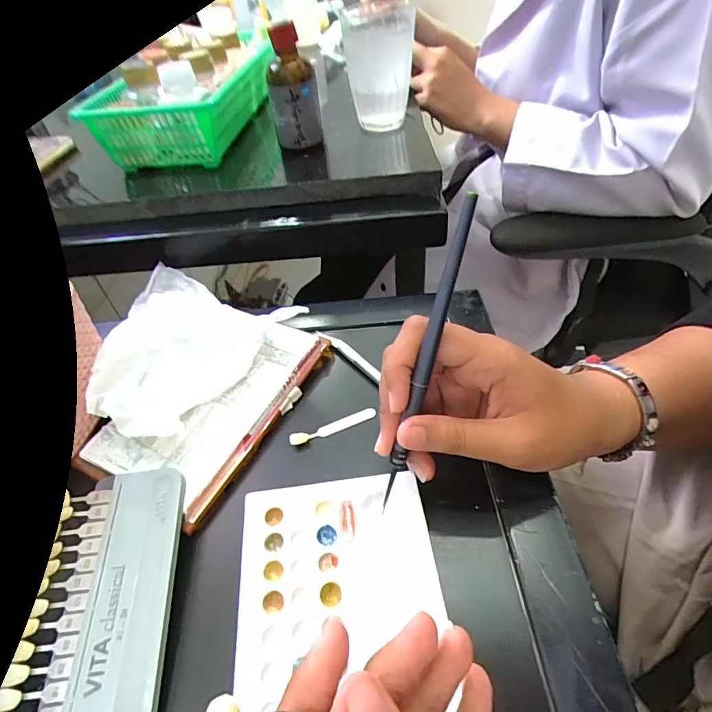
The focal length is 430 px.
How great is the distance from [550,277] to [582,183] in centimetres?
19.1

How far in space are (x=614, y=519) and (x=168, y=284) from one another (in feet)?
1.29

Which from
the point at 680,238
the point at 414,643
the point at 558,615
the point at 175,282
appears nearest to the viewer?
the point at 414,643

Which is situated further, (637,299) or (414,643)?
(637,299)

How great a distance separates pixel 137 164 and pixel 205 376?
0.25 meters

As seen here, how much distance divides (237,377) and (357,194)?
19.0 centimetres

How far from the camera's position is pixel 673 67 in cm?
39.5

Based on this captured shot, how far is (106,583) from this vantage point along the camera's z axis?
0.673 feet

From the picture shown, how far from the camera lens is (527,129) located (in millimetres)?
490

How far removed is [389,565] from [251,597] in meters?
0.07

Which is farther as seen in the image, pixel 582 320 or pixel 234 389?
pixel 582 320

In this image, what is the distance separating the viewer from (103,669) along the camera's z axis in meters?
0.18

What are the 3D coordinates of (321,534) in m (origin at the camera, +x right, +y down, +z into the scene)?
(-0.017, 0.090, 0.219)

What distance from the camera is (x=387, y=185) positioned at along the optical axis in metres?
0.36

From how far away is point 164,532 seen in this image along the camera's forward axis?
0.720 ft

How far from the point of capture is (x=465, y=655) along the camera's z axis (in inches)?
5.18

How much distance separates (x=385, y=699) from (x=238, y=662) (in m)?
0.10

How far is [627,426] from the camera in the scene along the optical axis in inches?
8.86

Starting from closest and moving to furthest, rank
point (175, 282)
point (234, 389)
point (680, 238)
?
1. point (234, 389)
2. point (175, 282)
3. point (680, 238)

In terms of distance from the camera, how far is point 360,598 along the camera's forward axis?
0.20 meters

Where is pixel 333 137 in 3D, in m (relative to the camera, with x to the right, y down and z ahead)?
(-0.021, -0.203, 0.403)

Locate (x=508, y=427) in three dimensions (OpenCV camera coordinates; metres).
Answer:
(0.071, 0.033, 0.202)

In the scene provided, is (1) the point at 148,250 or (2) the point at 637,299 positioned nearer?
(1) the point at 148,250
